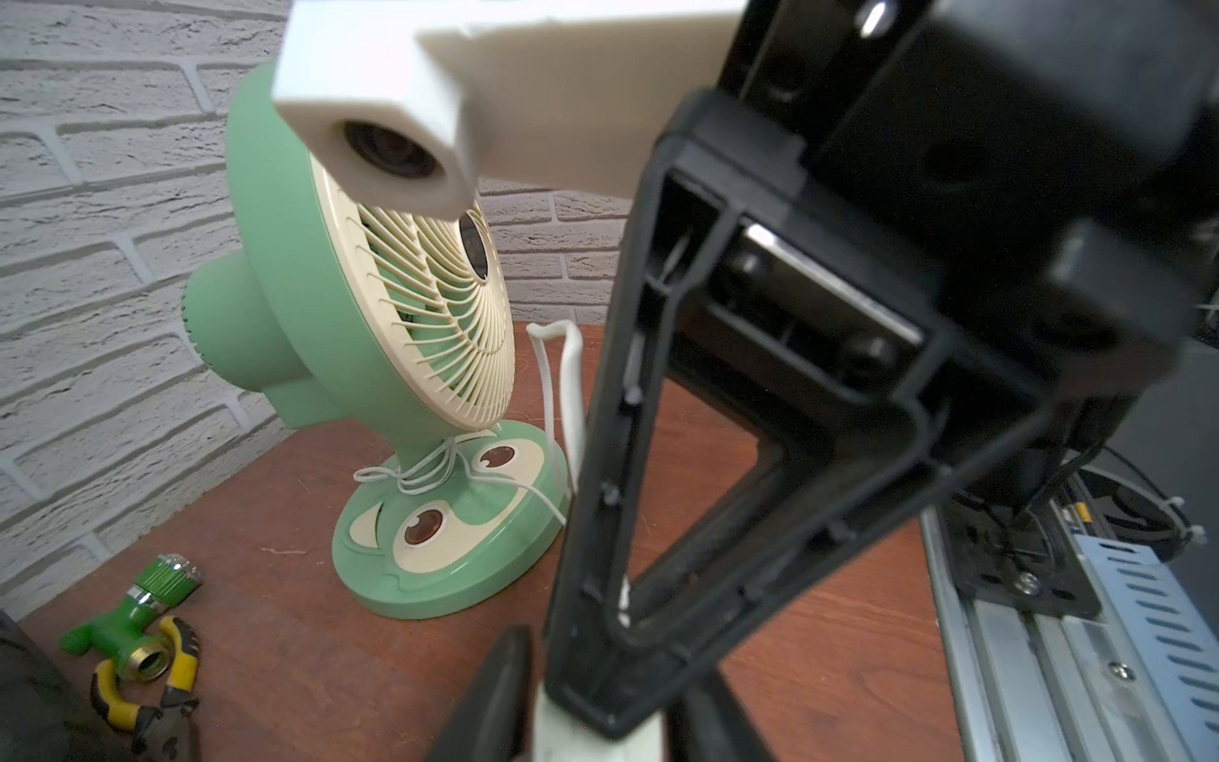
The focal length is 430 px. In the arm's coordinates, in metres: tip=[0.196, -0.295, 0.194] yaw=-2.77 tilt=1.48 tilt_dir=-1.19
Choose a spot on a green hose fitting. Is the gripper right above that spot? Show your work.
Green hose fitting: at (141, 655)
Going straight down, the gripper lands at: (602, 629)
Error right in the image: about -0.348 m
Error up in the image: about 0.108 m, after correcting for the viewing angle (in raw pixels, the point is below the landing spot)
Image right, in the arm's axes = (cos(yaw), sin(yaw)) = (cos(-2.77), sin(-2.77)) = (-0.932, -0.363)
Image up, in the arm's axes = (-sin(yaw), cos(yaw)) = (0.363, -0.932)
Move = error right * image right + error up * image up = -0.348 * (-0.932, -0.363) + 0.108 * (0.363, -0.932) = (0.364, 0.026) m
Goal = tip + move = (0.196, -0.295) + (0.364, 0.026) = (0.560, -0.269) m
Distance to move = sqrt(0.364^2 + 0.026^2) = 0.365 m
Lined up (within 0.02 m)? 0.365 >= 0.02, so no
